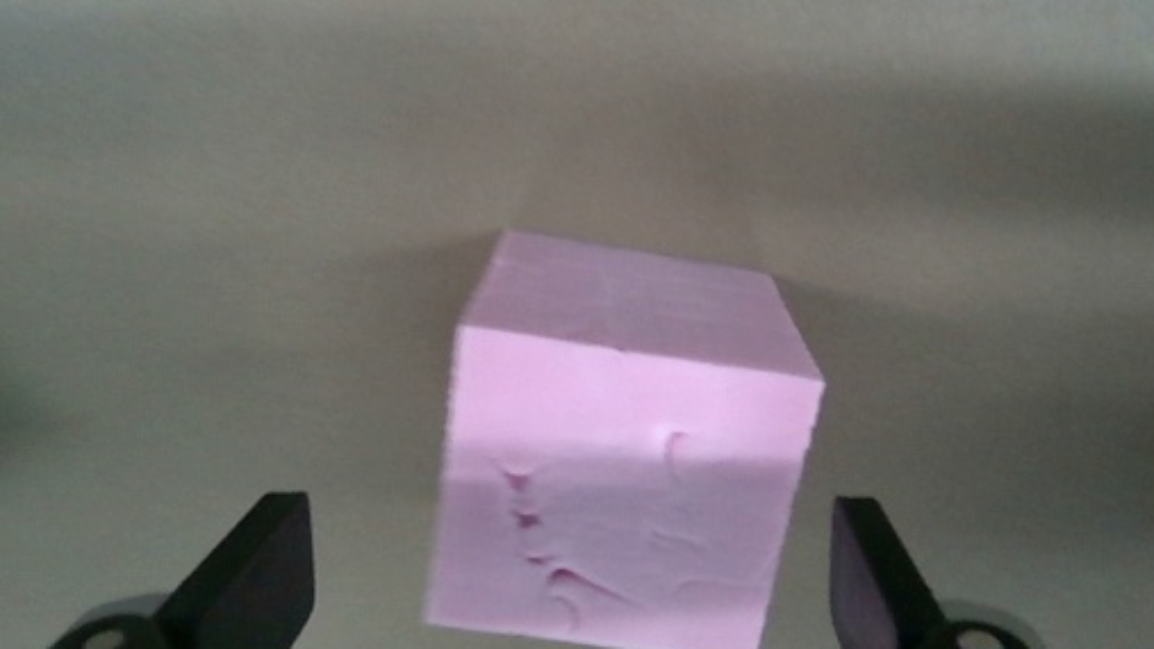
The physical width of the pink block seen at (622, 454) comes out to 2.4 in.
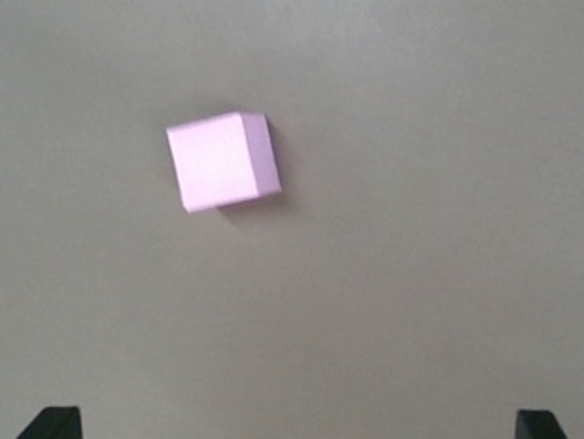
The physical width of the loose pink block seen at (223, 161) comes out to 3.0 in.
